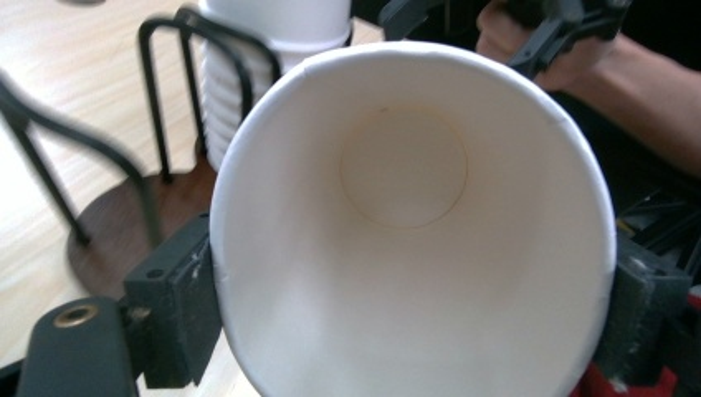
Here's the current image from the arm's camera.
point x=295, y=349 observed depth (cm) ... 8.7
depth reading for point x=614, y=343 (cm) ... 6.4
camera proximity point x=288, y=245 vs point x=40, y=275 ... point x=288, y=245
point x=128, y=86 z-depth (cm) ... 32.9
